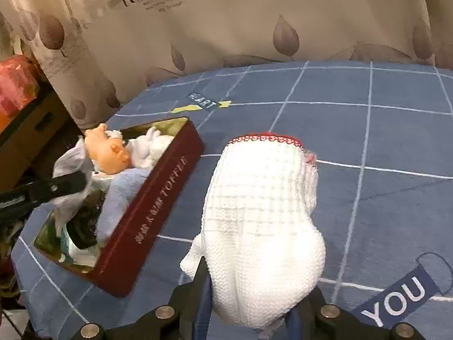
Would a person carrying the blue cloth seen at (430, 162) over to the white knitted glove seen at (258, 240) have to move it toward the right or the left side of the photo?
Answer:
left
Does moving the blue cloth seen at (430, 162) to where the white knitted glove seen at (258, 240) is mean moving it farther from the camera or closer to the camera?
Answer:
closer
For reaching the white knitted glove seen at (258, 240), does the blue cloth seen at (430, 162) go up or down in the picture?
Answer:
down
Is the white knitted glove seen at (258, 240) narrow enough for the fingers, given they open to 3 cm? Return a boolean.
Answer:
False
